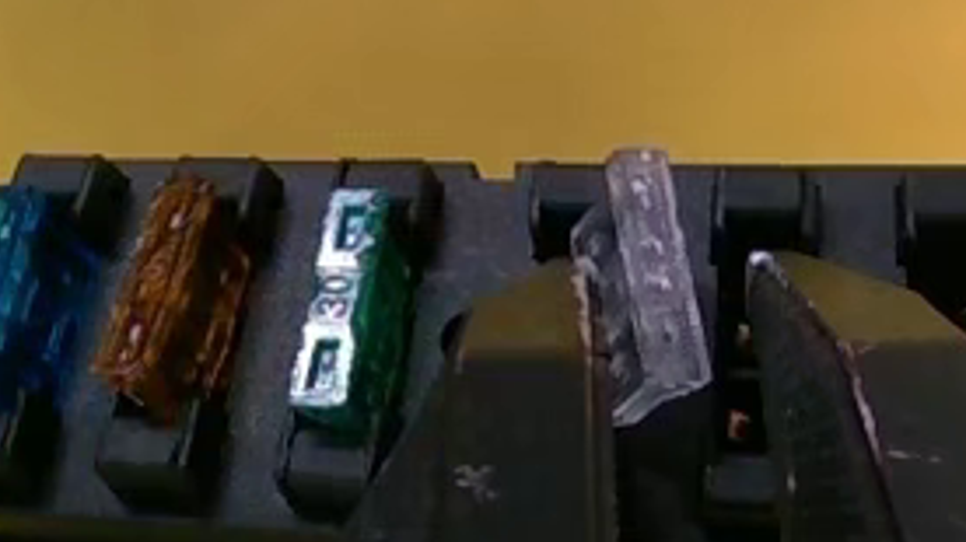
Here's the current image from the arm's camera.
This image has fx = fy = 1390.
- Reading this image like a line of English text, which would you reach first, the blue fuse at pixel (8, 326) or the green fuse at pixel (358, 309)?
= the blue fuse
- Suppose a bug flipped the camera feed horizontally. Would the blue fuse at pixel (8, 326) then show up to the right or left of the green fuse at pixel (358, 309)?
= right
